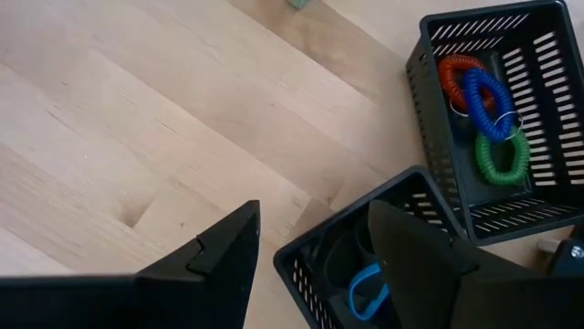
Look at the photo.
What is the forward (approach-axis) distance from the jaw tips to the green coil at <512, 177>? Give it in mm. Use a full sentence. For the fingertips to be even with the green coil at <512, 177>, the arm must advance 123 millimeters.
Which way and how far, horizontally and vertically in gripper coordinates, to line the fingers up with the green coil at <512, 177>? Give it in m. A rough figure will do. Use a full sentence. The in-plane displacement from the gripper axis to the green coil at <512, 177> amounts to 0.17 meters to the right and 0.04 meters down.
